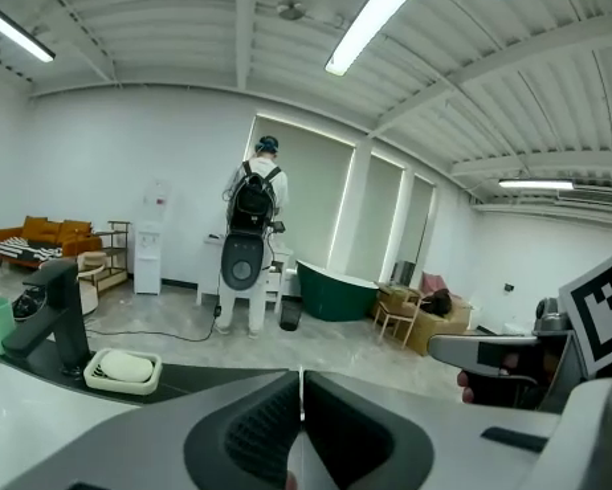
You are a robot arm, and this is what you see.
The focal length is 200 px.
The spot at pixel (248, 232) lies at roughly 1.56m from the camera.
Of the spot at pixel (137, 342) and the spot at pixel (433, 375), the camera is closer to the spot at pixel (137, 342).
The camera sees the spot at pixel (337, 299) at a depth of 2.56m.
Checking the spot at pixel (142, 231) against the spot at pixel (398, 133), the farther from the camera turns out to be the spot at pixel (398, 133).
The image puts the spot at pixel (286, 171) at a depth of 2.97m.
